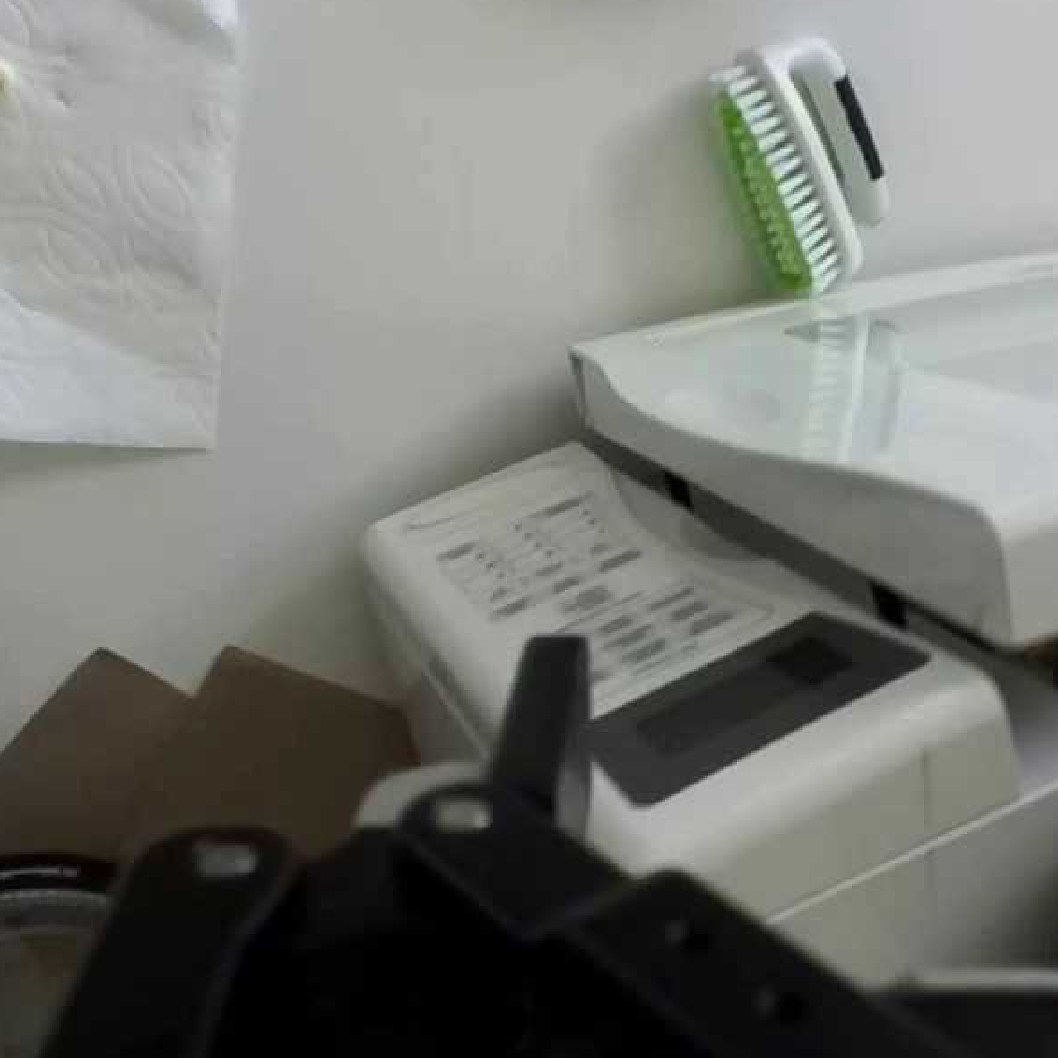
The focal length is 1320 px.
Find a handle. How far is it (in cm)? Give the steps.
Position in the image: (802, 60)
Endpoints: (796, 41), (886, 212)
Apparent size = sqrt((886 - 796)^2 + (212 - 41)^2) = 193 px
Real size: about 8.4 cm
Depth = focal length * real size / apparent size = 1320 * 8.4 / 193 = 57.5 cm
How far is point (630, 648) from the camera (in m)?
0.37
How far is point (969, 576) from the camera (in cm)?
31.4
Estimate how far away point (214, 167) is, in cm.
48.7
